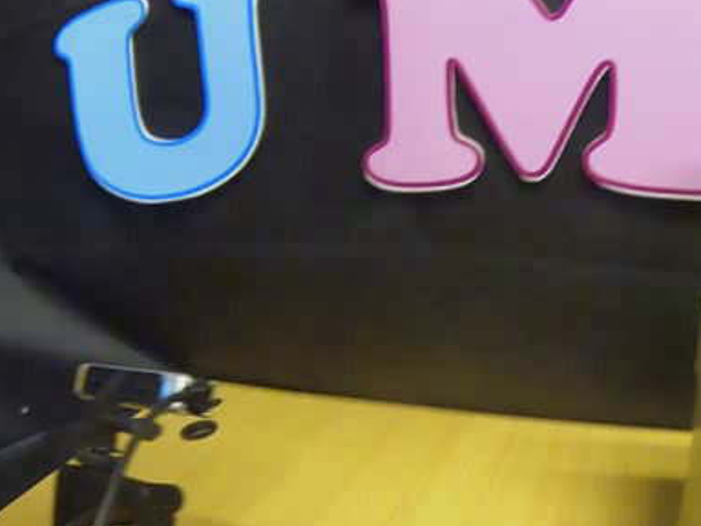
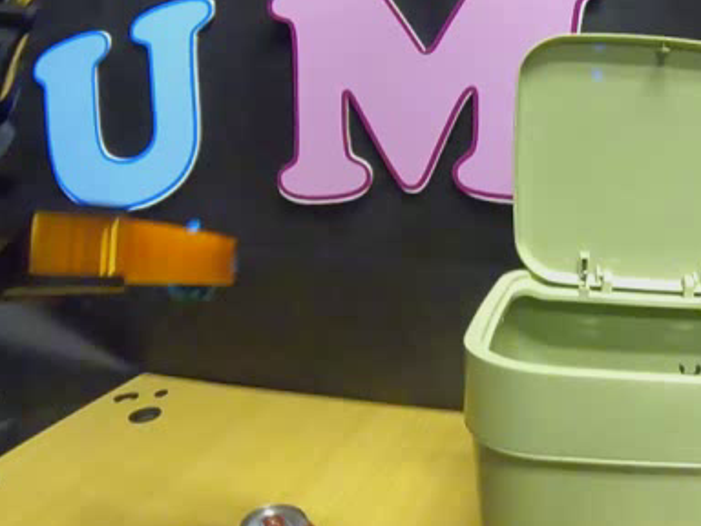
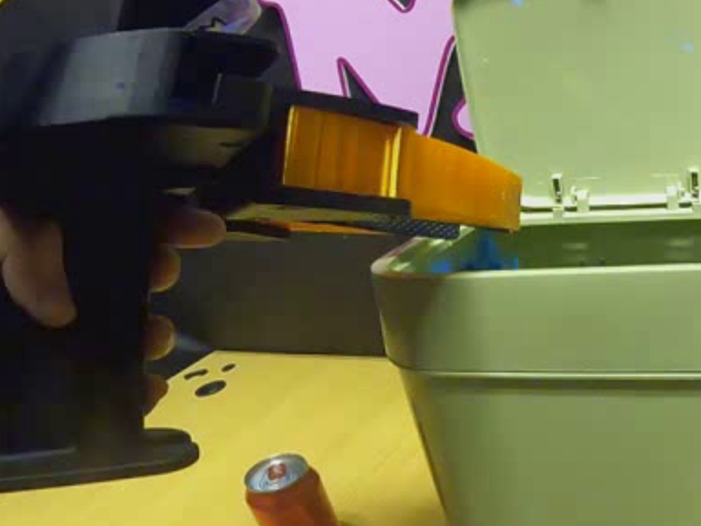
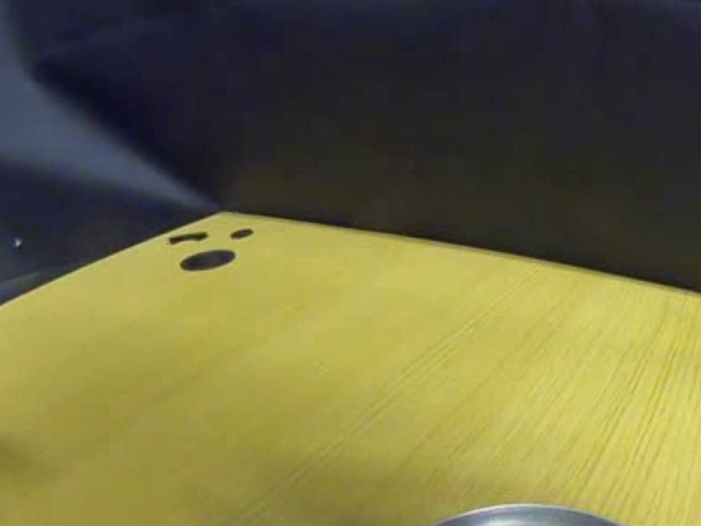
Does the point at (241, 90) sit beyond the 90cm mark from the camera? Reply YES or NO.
NO
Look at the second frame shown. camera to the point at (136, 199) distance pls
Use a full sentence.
The z-distance from the camera to the point at (136, 199) is 75.9cm.
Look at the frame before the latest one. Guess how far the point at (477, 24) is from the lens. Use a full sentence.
From the lens, the point at (477, 24) is about 36.0cm away.
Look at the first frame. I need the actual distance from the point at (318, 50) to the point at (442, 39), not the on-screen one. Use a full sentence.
The direct distance between the point at (318, 50) and the point at (442, 39) works out to 12.2cm.
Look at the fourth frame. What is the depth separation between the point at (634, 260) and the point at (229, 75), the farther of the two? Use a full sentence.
Relative to the point at (634, 260), the point at (229, 75) is further back by 13.5cm.
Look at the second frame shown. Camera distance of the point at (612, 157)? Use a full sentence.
The z-distance from the camera to the point at (612, 157) is 36.3cm.
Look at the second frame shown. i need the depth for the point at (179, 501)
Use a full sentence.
The point at (179, 501) lies at roughly 61.4cm from the camera.
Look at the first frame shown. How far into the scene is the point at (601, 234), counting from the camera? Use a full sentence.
Along the camera's viewing axis, the point at (601, 234) is 50.4cm out.
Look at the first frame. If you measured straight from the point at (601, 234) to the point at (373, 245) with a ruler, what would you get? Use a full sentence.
The vector from the point at (601, 234) to the point at (373, 245) has a length of 23.5cm.
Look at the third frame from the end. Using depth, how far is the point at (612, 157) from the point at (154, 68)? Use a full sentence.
Going straight from the point at (612, 157) to the point at (154, 68) covers 57.4cm.
